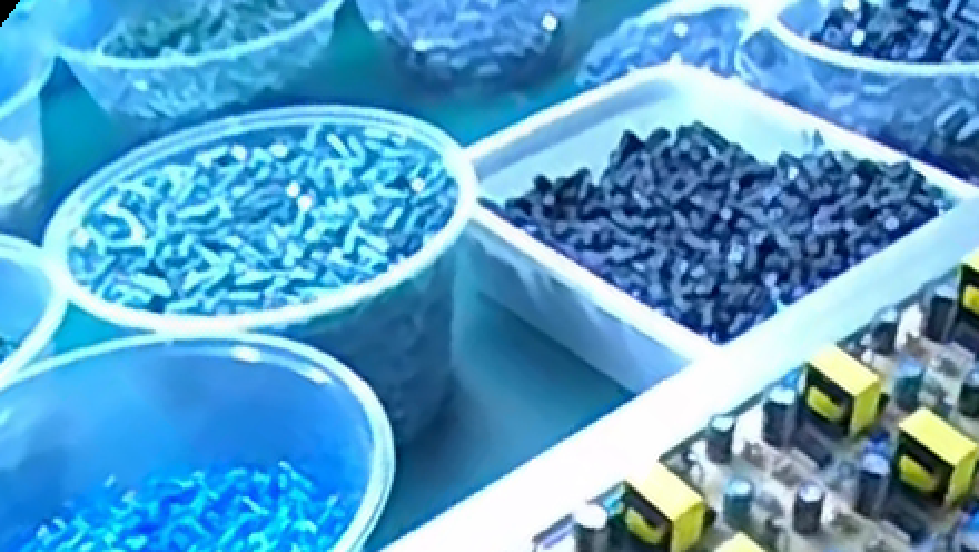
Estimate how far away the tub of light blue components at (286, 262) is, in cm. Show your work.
Edge pixels: (42, 237), (461, 237)
Physical size: about 15.5 cm
Size in pixels = 461 - 42 = 419 px
Focal length: about 1400 px
Distance from the camera = focal length * physical size / size in pixels = 1400 * 15.5 / 419 = 51.8 cm
